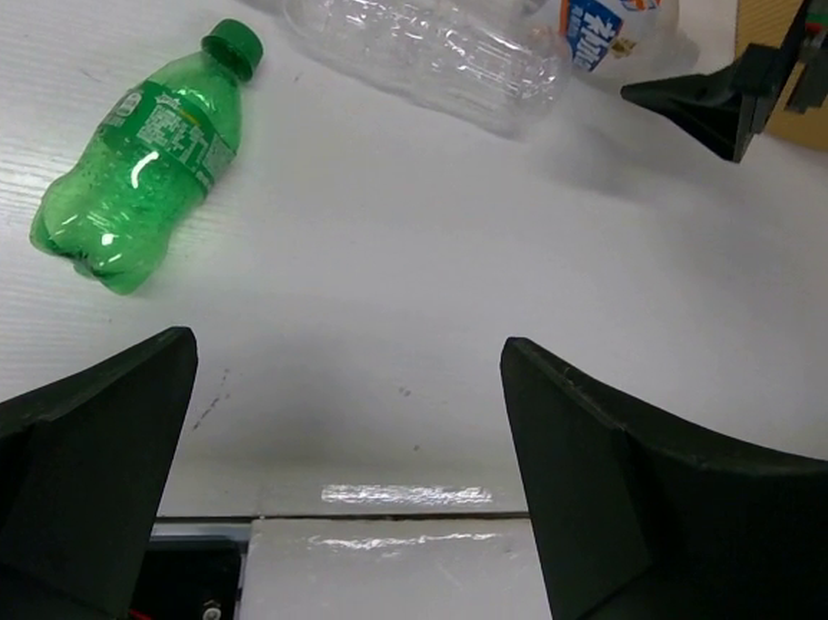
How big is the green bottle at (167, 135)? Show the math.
Physical size: about 15.6 cm
Opposite edges: (75, 267), (244, 26)
Size in pixels = sqrt((244 - 75)^2 + (267 - 26)^2) = 294 px
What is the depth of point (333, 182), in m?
0.355
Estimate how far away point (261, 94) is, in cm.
33.8
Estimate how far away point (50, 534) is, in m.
0.083
